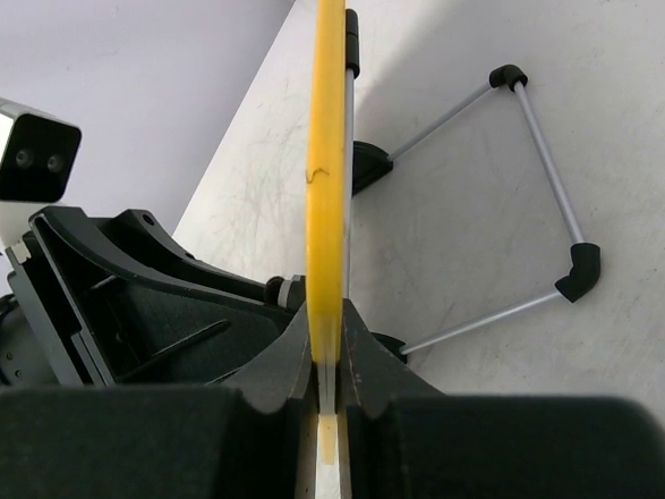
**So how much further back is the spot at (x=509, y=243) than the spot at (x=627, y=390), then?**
Looks like 6.4 cm.

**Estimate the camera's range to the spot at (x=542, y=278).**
20.1 cm from the camera.

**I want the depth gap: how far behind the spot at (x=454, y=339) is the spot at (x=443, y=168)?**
5.9 cm more distance.

